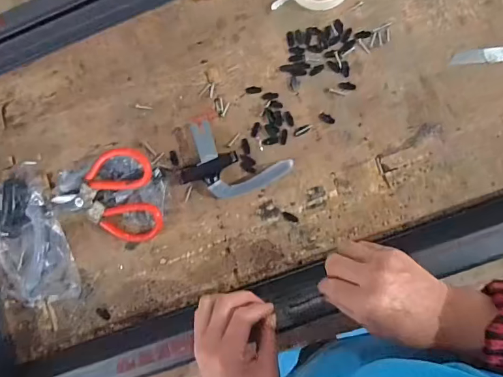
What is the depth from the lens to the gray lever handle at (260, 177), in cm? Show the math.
Edge pixels: (190, 125), (290, 171)
Physical size parallel to the image plane ≈ 15.3 cm
Size in pixels = sqrt((290 - 190)^2 + (171 - 125)^2) = 110 px
Focal length ≈ 370 px
Distance from the camera = focal length * physical size / size in pixels = 370 * 15.3 / 110 = 51.5 cm
